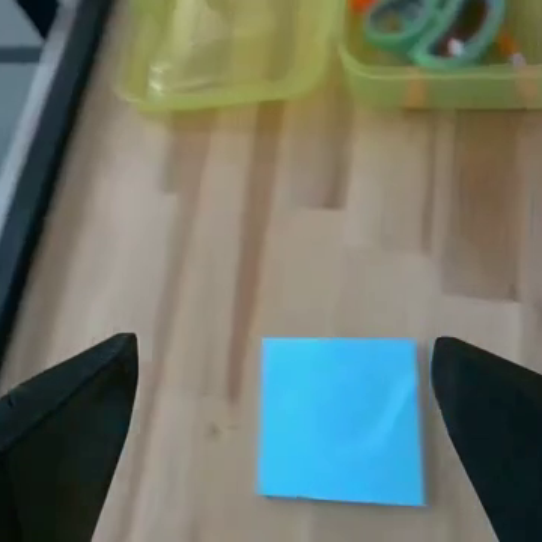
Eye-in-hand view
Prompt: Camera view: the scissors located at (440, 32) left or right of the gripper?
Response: Confirmed: right.

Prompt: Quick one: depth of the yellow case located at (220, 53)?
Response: Somewhere near 12.7 inches.

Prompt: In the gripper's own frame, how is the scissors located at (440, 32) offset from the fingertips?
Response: In the end effector's own frame, reaching the scissors located at (440, 32) takes a move of 3.9 inches to the right, 3.6 inches up and 8.6 inches forward.

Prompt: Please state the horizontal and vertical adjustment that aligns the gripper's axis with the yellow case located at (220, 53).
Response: Shift 1.3 inches to the left and 3.3 inches up.

